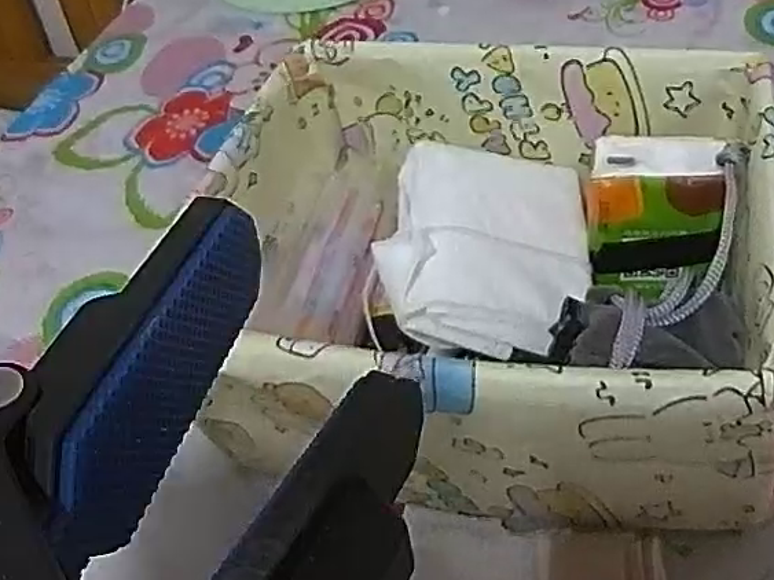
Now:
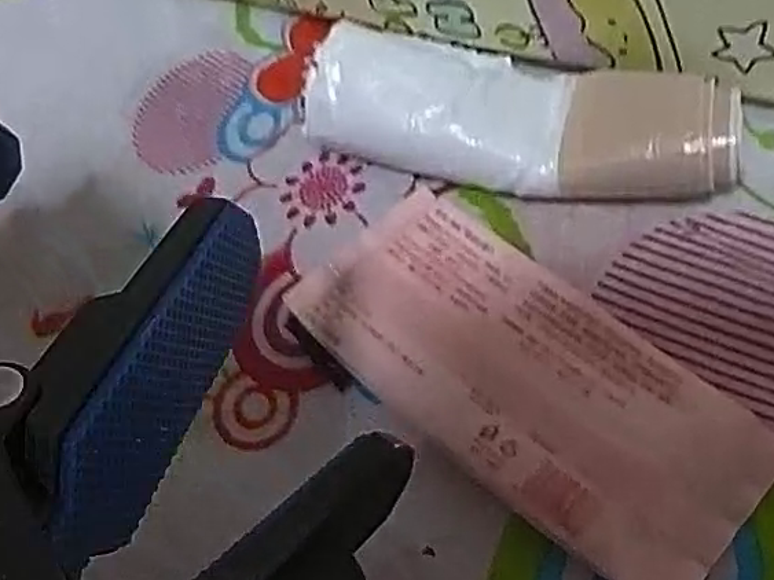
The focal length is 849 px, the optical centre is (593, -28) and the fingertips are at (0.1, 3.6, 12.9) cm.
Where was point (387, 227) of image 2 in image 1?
out of view
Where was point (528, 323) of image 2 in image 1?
out of view
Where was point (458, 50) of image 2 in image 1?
[464, 517]
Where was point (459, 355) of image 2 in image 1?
out of view
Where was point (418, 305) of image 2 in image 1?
out of view
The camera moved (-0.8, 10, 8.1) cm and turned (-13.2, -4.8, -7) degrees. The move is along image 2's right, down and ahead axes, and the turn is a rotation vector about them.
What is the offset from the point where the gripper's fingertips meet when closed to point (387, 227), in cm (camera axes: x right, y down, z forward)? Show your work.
Same point in image 1: out of view, so can't triangulate
Depth by eye ≈ 16.3 cm
Right of the camera ≈ -4.2 cm
Down from the camera ≈ 5.2 cm
Offset = (right, down, depth) - fingertips = (-4.2, 5.2, 16.3) - (0.1, 3.6, 12.9) = (-4.3, 1.6, 3.4) cm
Between the fingers? no
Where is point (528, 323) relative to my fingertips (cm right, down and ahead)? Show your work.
Same point in image 1: out of view, so can't triangulate
Depth by eye ≈ 14.2 cm
Right of the camera ≈ -1.2 cm
Down from the camera ≈ 6.3 cm
Offset = (right, down, depth) - fingertips = (-1.2, 6.3, 14.2) - (0.1, 3.6, 12.9) = (-1.3, 2.7, 1.3) cm
Between the fingers? no
